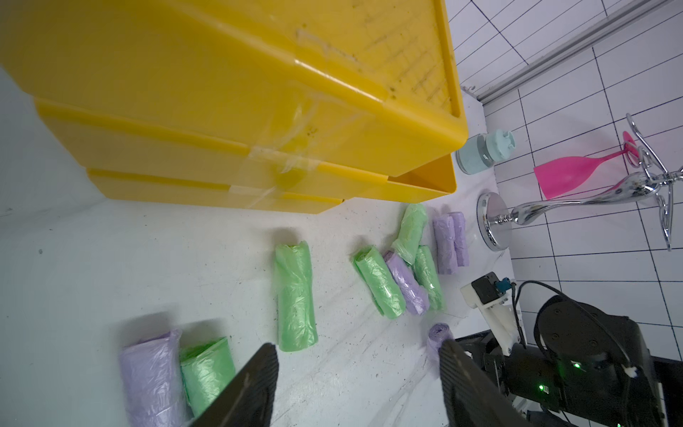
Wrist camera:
I need to know which of the green roll at (297, 331) and the purple roll at (413, 292) is closer to the gripper fingertips.
green roll
